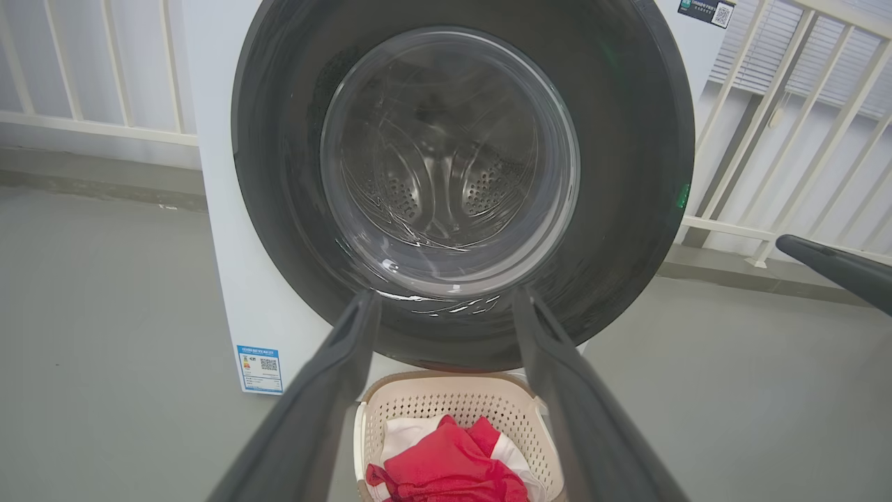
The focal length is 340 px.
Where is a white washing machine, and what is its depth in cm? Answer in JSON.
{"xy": [447, 140], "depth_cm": 43.0}
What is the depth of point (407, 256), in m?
0.493
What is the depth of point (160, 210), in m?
1.158
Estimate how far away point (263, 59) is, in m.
0.333
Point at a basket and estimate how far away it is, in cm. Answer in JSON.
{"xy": [419, 394], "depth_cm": 55.4}
